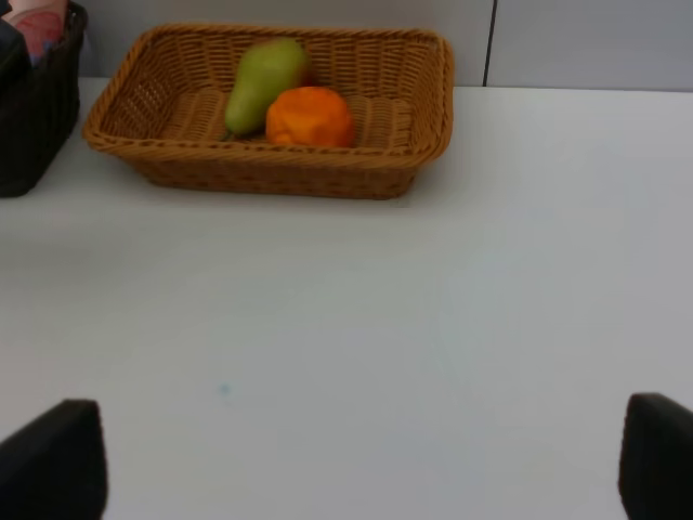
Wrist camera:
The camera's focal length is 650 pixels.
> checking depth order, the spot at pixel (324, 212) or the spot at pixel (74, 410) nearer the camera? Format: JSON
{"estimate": "spot at pixel (74, 410)"}
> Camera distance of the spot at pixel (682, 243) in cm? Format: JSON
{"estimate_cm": 52}
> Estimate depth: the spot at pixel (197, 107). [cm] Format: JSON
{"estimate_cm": 64}
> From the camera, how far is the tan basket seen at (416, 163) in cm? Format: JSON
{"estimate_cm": 49}
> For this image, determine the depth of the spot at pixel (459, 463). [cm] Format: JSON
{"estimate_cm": 40}
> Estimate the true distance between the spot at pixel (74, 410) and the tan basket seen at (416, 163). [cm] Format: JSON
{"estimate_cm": 41}
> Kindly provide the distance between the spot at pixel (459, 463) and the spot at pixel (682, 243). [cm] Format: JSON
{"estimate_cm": 27}
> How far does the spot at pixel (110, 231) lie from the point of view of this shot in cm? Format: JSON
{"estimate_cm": 54}
